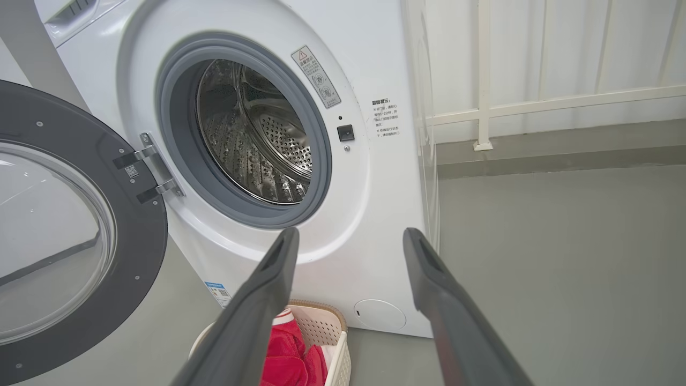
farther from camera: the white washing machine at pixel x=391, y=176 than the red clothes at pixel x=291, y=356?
no
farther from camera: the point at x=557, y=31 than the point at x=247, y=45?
yes
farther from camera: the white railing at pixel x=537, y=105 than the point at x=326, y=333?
yes
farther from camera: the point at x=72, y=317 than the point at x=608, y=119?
no
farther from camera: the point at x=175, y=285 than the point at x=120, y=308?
yes
